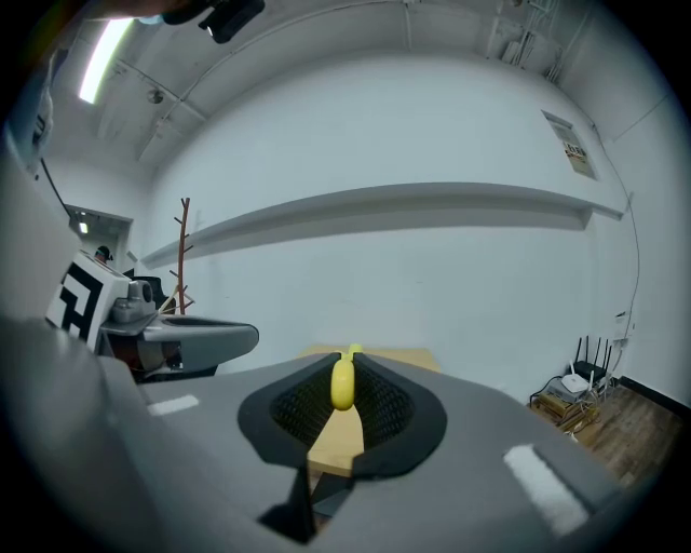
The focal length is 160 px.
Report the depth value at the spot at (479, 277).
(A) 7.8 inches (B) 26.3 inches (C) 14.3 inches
B
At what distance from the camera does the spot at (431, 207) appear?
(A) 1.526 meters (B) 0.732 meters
B
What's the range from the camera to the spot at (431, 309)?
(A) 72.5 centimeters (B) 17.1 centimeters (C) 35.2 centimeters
A
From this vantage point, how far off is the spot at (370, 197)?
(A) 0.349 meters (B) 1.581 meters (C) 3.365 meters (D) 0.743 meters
D
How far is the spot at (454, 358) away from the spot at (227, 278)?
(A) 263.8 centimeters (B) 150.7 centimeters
B
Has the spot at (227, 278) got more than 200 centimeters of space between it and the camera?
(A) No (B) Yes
A
